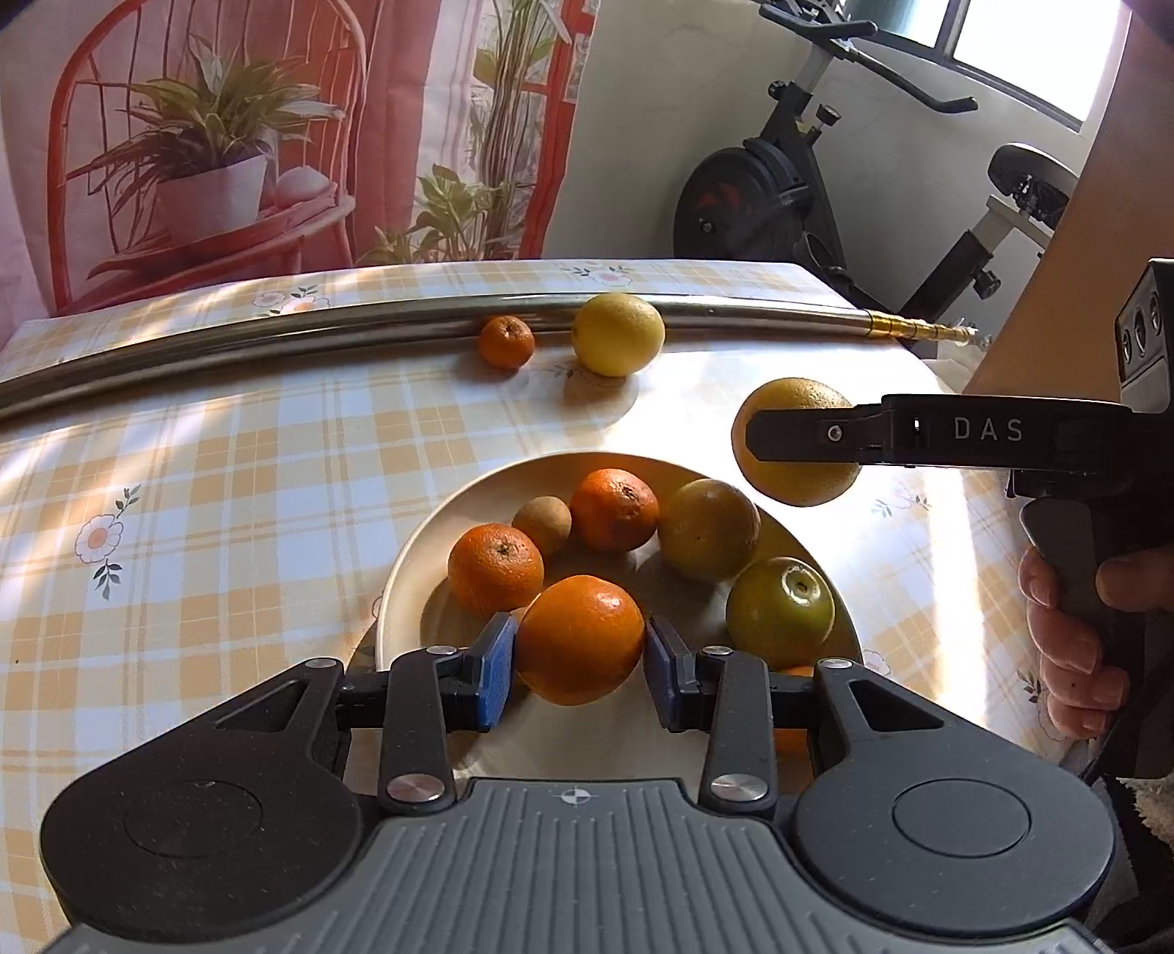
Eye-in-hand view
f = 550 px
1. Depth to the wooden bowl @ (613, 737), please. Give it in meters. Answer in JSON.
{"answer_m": 0.190}
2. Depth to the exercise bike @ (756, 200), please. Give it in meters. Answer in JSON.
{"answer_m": 1.096}
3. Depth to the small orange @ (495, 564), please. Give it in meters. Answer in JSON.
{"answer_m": 0.199}
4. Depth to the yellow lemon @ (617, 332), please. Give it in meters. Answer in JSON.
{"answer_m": 0.322}
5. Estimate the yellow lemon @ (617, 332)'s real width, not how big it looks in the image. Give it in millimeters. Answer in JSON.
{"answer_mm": 58}
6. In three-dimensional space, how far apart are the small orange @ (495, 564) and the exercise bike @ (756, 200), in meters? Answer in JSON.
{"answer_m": 1.231}
